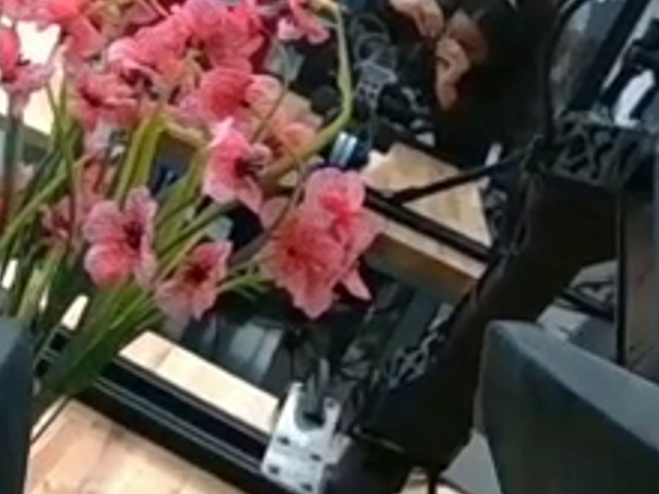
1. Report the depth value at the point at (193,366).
Approximately 93.7 centimeters.
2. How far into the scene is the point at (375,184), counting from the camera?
Approximately 193.8 centimeters.
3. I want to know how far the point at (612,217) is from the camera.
Approximately 57.5 centimeters.
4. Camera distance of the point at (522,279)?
Approximately 65.0 centimeters.
